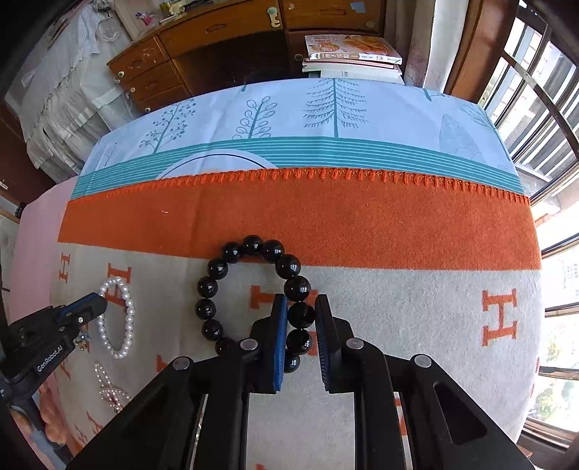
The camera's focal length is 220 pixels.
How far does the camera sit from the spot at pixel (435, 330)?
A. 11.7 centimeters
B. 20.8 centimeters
A.
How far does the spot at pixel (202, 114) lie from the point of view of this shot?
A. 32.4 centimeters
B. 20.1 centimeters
B.
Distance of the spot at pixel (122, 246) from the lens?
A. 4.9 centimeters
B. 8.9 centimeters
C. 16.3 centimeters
C.
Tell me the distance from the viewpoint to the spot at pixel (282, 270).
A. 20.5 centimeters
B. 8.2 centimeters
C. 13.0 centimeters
C.
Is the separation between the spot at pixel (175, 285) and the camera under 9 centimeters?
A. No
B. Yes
A.
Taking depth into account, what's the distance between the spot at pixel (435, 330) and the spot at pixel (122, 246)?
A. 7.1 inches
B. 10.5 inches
B.
